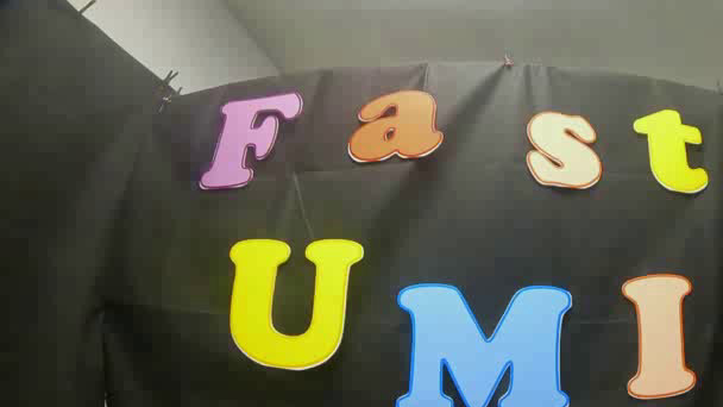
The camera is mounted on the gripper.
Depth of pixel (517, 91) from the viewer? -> about 92.2 cm
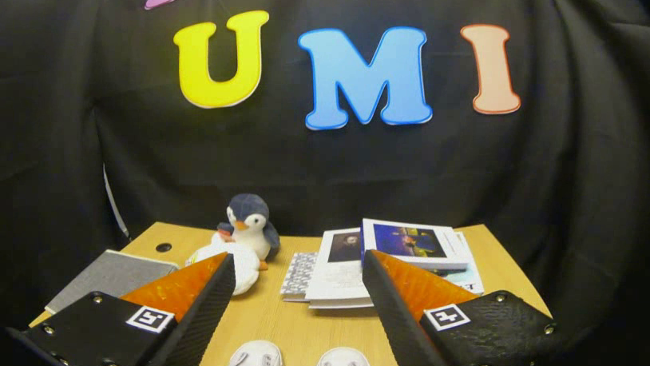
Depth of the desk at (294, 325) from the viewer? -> about 46.0 cm
